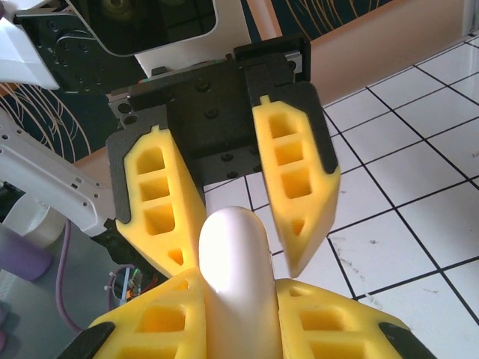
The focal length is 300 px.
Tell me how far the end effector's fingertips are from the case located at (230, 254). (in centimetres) The gap is 2.0 cm.
